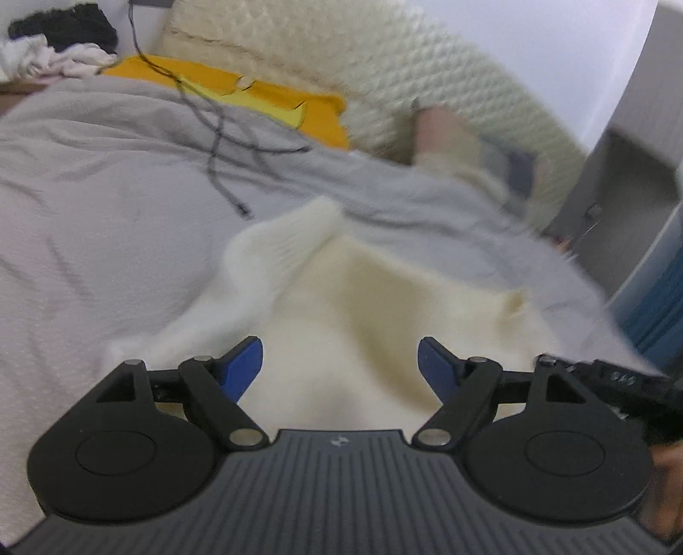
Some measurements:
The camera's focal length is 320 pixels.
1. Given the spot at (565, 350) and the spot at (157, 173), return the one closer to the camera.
It looks like the spot at (157, 173) is nearer.
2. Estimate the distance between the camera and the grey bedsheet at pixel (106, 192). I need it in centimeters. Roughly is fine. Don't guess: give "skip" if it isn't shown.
About 27 cm from the camera.
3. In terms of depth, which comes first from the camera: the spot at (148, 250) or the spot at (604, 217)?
Pretty sure it's the spot at (148, 250).
